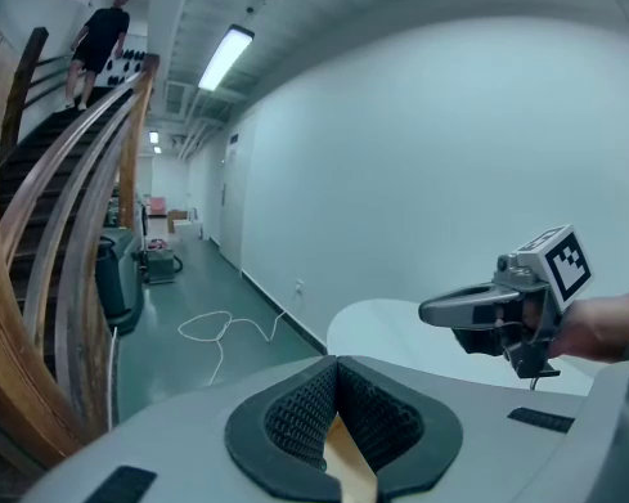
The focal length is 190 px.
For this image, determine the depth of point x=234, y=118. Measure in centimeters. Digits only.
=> 266
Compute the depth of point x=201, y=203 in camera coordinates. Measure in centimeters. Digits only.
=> 451
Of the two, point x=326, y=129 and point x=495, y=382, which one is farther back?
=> point x=326, y=129
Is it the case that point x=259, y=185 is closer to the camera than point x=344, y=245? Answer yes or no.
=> no
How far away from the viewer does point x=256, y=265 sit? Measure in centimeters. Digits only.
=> 209
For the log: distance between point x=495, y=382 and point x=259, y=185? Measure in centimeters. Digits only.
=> 220
